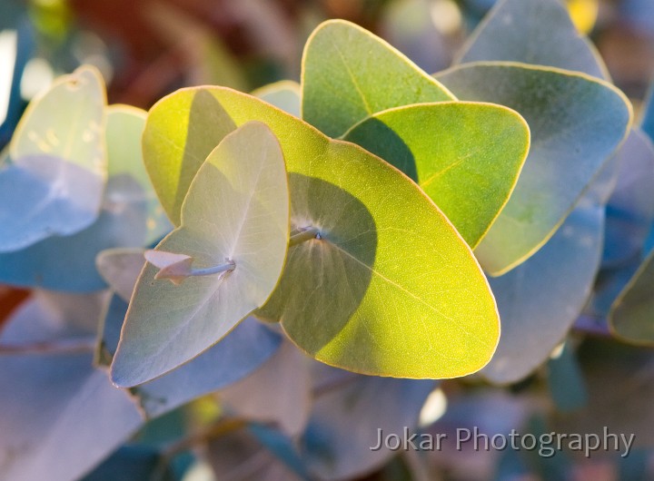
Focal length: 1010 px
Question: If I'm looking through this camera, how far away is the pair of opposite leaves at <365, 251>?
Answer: around 238 millimetres

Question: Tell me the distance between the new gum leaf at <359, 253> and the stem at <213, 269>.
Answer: around 36 millimetres

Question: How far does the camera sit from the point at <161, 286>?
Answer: around 234 millimetres

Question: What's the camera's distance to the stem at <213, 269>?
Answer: around 225 millimetres

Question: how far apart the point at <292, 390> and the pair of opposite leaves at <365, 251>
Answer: around 93 millimetres

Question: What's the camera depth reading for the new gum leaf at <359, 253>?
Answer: around 239 millimetres

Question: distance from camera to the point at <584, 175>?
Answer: around 269 millimetres

